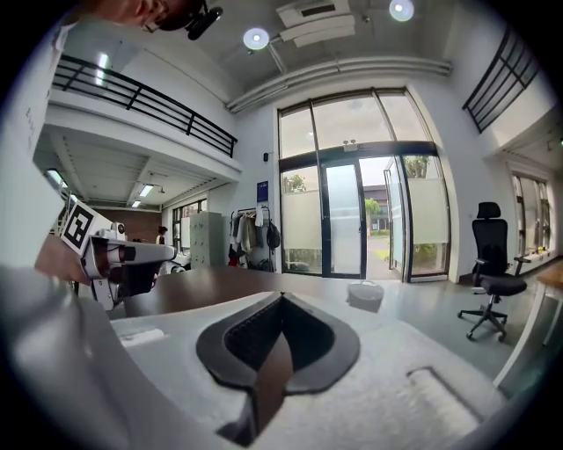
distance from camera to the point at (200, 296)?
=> approximately 50cm
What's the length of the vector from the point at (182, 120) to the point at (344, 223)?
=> approximately 371cm
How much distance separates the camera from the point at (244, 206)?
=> approximately 297cm
